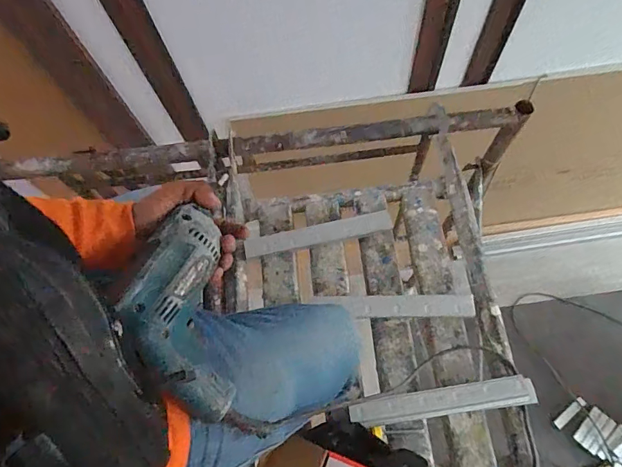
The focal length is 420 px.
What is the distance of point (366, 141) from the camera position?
0.924m

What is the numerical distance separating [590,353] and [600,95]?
132.3cm

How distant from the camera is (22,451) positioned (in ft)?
0.640

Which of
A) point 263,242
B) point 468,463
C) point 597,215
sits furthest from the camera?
point 597,215

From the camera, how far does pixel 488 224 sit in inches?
90.19

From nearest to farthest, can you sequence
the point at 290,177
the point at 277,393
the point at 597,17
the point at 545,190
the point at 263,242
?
the point at 277,393, the point at 263,242, the point at 290,177, the point at 597,17, the point at 545,190

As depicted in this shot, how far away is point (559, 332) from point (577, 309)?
177mm

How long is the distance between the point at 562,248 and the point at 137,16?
2.344m

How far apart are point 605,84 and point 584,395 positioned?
1.484 metres

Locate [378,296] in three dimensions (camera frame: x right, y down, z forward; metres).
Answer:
(0.119, 0.110, 0.740)

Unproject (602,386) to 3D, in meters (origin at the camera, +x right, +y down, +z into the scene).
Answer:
(1.468, 0.772, 2.095)

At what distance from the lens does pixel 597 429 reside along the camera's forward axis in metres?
2.021

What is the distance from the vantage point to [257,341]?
52.5cm

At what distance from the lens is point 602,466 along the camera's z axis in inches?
77.19

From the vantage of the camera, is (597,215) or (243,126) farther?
(597,215)

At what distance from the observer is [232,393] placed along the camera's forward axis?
450 millimetres

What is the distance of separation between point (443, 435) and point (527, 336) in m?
1.848

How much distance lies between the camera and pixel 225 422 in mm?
455

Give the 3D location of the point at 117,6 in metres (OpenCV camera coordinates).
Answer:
(-0.529, -0.621, 1.178)

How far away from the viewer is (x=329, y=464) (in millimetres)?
586

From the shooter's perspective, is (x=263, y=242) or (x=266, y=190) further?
(x=266, y=190)

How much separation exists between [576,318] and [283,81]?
1.981 m

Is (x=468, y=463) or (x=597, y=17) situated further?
(x=597, y=17)
